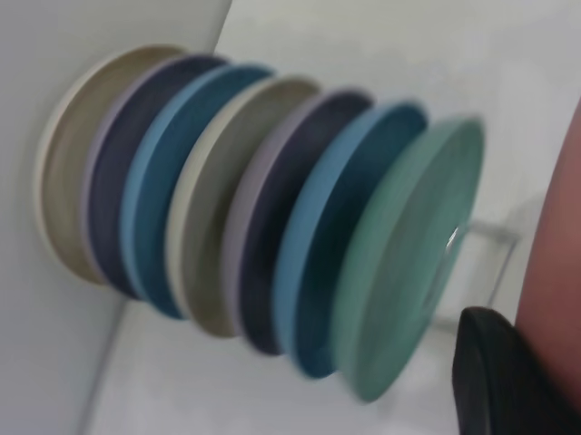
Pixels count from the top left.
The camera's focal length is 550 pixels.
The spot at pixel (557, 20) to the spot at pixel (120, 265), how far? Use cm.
38.7 cm.
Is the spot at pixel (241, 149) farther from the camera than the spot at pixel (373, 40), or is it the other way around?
The spot at pixel (373, 40).
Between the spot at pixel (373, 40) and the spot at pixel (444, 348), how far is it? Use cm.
27.4 cm.
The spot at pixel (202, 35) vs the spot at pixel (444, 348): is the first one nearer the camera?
No.
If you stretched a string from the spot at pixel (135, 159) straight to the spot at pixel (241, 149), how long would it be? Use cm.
6.4 cm.
